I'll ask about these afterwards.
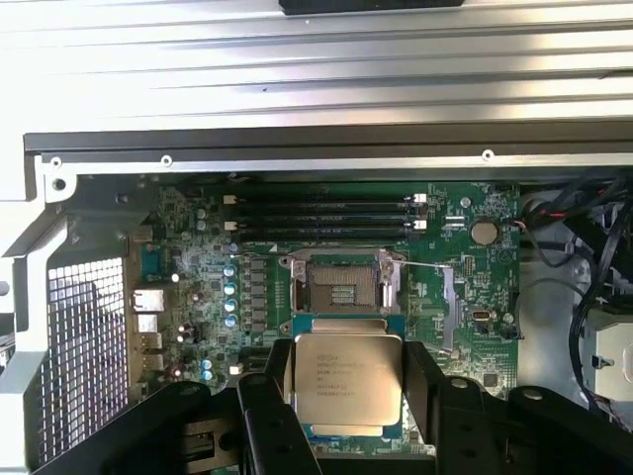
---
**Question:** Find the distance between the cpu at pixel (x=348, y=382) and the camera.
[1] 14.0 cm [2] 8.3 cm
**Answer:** [1]

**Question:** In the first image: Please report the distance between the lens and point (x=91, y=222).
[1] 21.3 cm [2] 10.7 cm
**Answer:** [1]

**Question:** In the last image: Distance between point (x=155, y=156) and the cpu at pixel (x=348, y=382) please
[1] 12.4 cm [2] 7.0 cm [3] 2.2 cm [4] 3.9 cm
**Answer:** [1]

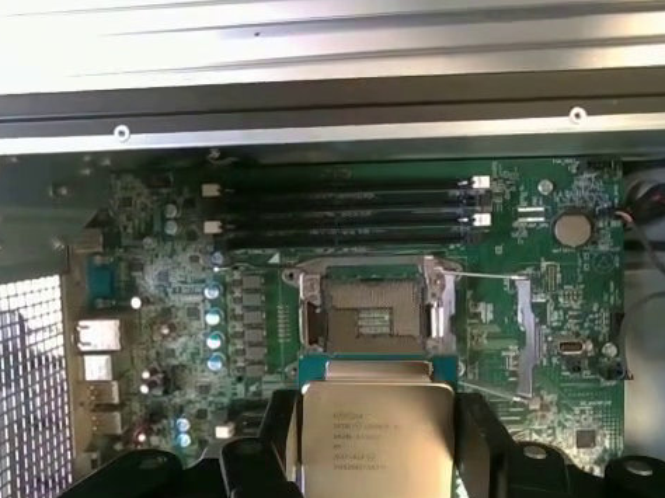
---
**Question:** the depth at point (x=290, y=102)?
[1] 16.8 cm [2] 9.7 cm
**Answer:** [1]

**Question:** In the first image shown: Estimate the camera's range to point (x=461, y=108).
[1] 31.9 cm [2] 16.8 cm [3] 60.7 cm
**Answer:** [2]

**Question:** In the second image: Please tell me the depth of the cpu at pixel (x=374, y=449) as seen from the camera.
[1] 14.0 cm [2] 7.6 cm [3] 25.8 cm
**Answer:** [1]

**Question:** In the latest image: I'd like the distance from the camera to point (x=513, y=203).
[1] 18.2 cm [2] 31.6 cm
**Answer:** [2]

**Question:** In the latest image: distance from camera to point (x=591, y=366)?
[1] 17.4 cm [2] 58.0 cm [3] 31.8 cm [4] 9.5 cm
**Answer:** [3]

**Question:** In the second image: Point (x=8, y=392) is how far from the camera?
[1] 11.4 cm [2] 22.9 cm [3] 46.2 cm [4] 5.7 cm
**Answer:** [2]

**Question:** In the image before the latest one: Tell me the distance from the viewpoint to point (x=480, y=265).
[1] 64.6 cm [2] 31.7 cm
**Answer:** [2]

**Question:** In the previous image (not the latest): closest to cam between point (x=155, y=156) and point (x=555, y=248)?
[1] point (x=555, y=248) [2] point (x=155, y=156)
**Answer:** [2]

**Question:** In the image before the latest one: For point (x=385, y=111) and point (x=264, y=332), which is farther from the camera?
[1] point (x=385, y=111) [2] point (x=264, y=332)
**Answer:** [2]

